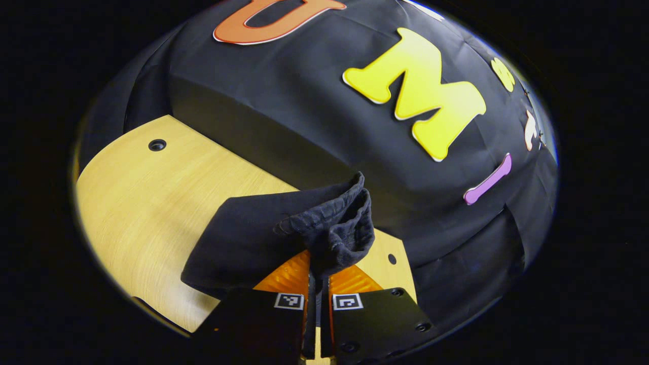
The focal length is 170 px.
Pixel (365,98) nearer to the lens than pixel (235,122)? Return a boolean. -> True
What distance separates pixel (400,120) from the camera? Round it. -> 0.30 m.
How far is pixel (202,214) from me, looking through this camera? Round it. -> 0.24 m.
